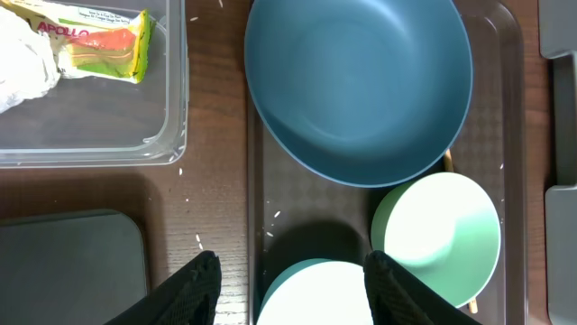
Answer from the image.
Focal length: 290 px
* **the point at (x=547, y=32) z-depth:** 13.2 inches.
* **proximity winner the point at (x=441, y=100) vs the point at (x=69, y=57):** The point at (x=69, y=57).
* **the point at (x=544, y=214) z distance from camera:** 13.5 inches.
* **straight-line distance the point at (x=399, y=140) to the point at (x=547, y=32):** 9.4 inches.
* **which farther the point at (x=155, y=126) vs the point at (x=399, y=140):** The point at (x=399, y=140).
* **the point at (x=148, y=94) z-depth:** 9.5 inches.
